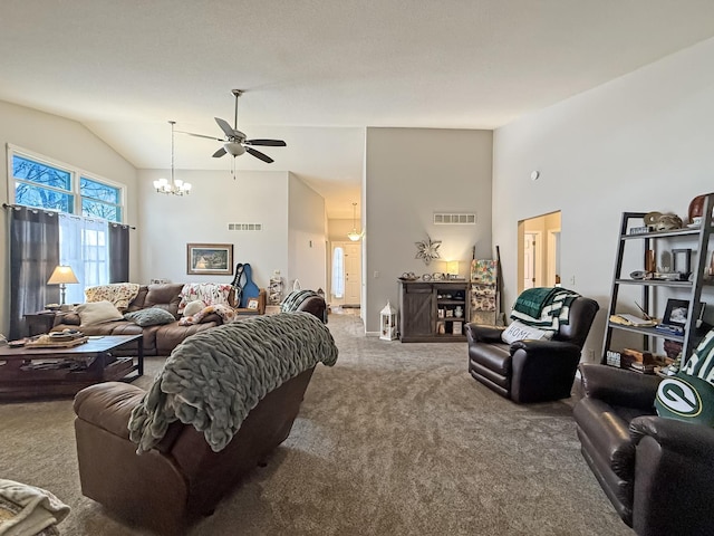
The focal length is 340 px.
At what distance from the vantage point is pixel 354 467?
2139 millimetres

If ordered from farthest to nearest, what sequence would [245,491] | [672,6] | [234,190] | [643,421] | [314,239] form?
[314,239] → [234,190] → [672,6] → [245,491] → [643,421]

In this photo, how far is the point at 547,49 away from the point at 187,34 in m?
3.26

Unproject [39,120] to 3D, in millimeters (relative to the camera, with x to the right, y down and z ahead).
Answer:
(-4707, -2192, 5098)

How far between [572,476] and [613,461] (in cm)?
47

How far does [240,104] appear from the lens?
4641 mm

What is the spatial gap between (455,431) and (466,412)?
15.1 inches

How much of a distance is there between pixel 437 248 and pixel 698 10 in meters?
3.99

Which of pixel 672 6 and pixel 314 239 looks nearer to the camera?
pixel 672 6

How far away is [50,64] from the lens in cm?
358

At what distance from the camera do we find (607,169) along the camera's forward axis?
140 inches

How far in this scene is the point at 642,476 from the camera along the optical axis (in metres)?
1.55

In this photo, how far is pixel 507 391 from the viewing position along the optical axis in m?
3.19

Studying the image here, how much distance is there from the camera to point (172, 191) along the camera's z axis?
6129 millimetres

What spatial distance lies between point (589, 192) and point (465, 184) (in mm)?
2428

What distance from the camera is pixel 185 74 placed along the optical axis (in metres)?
3.78

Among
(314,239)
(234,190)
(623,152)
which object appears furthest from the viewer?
(314,239)

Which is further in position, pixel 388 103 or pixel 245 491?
pixel 388 103

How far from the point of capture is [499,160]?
5.81 m

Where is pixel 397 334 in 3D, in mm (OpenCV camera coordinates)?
(696, 1135, 5879)

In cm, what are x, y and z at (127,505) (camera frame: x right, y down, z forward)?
(-109, 112, 163)

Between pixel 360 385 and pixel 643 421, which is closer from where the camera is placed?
pixel 643 421

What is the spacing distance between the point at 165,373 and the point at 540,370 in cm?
300
